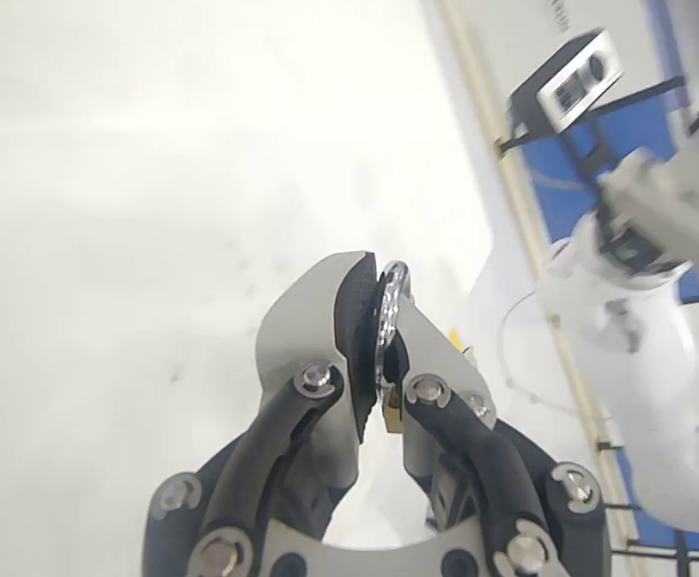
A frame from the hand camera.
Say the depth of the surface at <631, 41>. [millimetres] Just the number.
2187
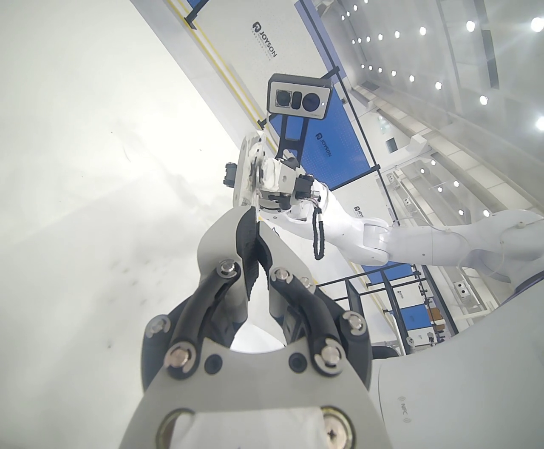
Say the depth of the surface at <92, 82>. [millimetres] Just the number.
276
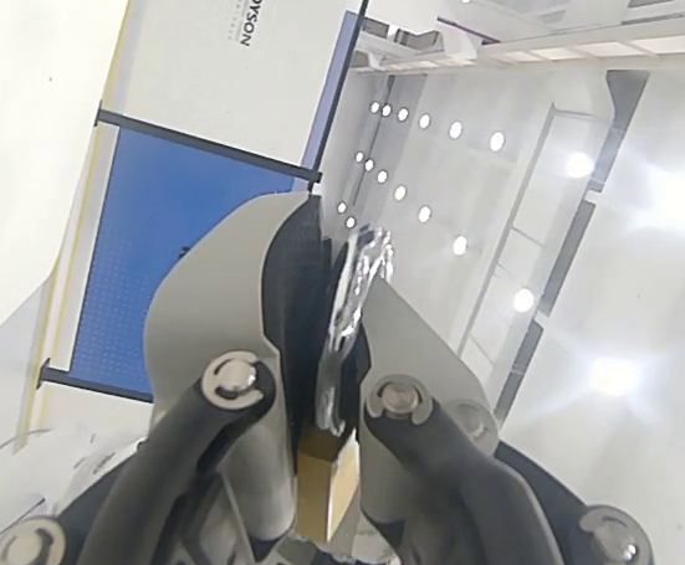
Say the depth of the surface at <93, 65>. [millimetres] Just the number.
558
